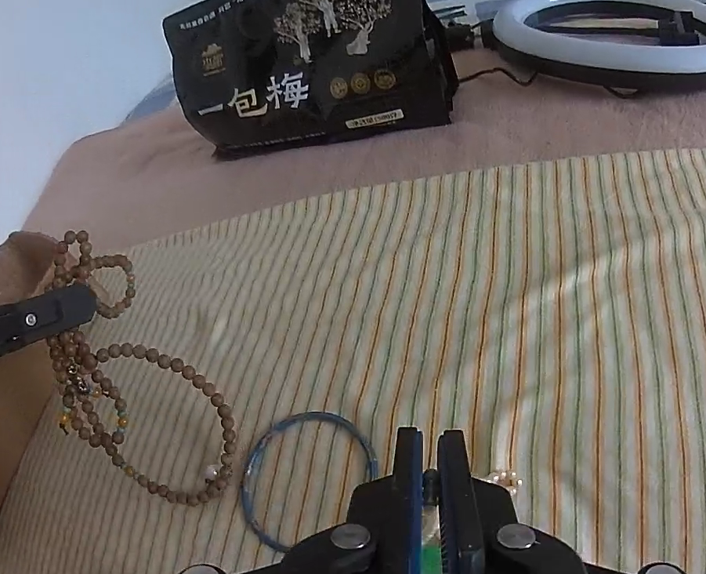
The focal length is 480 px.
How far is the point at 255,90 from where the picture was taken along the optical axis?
0.376 meters

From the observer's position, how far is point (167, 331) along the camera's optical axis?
0.312m

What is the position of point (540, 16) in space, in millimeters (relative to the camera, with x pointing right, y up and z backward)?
(184, 287, -419)

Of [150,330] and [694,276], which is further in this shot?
[150,330]

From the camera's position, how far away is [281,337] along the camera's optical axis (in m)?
0.271

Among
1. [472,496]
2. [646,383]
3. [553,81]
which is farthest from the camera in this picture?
[553,81]

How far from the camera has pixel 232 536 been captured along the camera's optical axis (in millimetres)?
205

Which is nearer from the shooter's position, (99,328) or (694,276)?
(694,276)

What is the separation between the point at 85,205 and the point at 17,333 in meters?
0.421

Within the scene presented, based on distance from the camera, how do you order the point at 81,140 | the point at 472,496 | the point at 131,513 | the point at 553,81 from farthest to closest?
the point at 81,140 → the point at 553,81 → the point at 131,513 → the point at 472,496

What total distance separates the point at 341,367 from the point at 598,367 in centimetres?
12.5

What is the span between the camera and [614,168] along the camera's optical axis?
0.258 meters

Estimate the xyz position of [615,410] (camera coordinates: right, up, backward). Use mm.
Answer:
(109, -52, -177)

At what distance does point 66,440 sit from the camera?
288mm

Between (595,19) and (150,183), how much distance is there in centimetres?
49.8

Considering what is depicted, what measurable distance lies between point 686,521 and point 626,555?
0.093ft

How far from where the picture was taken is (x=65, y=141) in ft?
2.170

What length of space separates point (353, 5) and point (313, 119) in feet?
0.326

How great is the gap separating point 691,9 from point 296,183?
42.4 cm

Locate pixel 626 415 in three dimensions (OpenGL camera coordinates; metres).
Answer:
(0.113, -0.054, -0.173)

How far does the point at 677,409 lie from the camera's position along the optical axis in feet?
0.539

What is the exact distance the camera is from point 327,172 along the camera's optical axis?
0.363 meters

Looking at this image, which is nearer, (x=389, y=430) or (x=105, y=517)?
(x=389, y=430)
